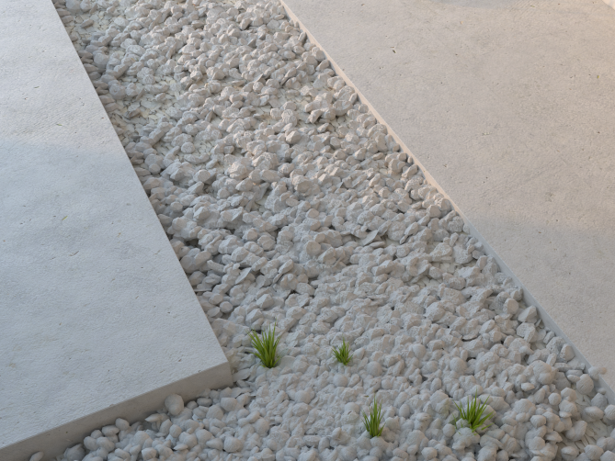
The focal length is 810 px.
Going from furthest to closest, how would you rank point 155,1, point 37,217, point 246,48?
1. point 155,1
2. point 246,48
3. point 37,217

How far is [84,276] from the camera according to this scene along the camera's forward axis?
2.23m

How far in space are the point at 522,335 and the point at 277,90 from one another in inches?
52.6

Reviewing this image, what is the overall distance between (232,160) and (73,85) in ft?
2.19

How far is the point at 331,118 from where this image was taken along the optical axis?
285 centimetres

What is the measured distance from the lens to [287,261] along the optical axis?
7.59 feet

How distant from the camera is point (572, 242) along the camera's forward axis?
2.32 meters

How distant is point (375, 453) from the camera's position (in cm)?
186

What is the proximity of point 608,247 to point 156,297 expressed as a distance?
1.27 metres

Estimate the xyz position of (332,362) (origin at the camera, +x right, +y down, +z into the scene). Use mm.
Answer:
(64, 340, 2075)

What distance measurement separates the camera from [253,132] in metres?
2.75

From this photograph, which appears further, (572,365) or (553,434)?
(572,365)

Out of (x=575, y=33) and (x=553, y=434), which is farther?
(x=575, y=33)

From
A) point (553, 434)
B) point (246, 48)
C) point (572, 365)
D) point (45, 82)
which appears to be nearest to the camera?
point (553, 434)

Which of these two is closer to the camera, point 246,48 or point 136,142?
point 136,142

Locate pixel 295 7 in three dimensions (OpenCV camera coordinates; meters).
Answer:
(-0.05, -0.86, 3.29)

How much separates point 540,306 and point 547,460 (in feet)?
1.55

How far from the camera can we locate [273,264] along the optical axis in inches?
90.4

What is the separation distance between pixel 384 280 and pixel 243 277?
399mm

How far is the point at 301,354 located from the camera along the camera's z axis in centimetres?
210

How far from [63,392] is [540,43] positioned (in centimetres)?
209

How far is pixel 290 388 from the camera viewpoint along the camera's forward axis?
2.02 m

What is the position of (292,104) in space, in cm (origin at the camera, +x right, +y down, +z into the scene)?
(-5, -44, 290)
